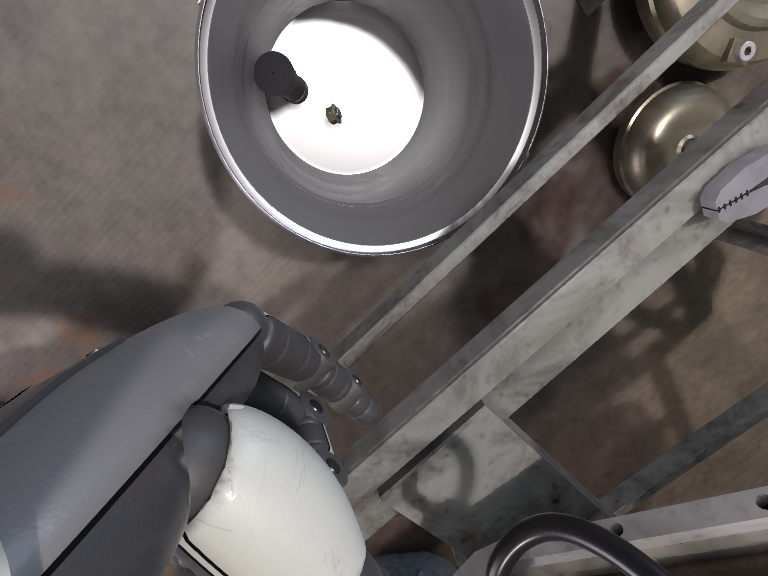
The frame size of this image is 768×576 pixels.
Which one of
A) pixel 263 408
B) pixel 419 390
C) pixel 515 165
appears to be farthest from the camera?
pixel 515 165

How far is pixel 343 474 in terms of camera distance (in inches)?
5.12

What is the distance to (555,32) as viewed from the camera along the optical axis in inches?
24.21

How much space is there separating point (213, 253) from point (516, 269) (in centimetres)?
45.9

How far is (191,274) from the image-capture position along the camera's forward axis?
2.108 ft

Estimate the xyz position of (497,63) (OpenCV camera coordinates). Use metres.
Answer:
(0.106, -0.210, 0.431)

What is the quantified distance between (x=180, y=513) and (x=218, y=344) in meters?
0.034

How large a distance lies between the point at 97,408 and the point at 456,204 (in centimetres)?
40.6

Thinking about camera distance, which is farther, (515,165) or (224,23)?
(515,165)

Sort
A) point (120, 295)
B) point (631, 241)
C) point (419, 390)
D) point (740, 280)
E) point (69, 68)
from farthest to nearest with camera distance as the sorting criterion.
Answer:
point (740, 280) > point (120, 295) > point (69, 68) > point (419, 390) > point (631, 241)

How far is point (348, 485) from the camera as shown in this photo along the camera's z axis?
0.822ft

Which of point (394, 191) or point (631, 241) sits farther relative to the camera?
point (394, 191)

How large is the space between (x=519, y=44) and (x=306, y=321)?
46.5 centimetres

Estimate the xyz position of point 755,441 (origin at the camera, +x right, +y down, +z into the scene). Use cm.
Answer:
(81.1, 33.5, 100.5)

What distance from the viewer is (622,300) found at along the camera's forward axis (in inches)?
9.91

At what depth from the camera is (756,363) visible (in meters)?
0.917

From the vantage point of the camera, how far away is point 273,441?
7.5cm

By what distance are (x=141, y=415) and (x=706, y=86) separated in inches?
31.78

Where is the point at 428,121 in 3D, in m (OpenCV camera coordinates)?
(0.057, -0.214, 0.591)

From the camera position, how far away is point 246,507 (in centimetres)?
6.8

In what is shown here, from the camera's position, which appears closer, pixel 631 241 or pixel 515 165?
pixel 631 241

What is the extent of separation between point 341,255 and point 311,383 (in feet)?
1.742

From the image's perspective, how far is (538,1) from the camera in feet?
1.183
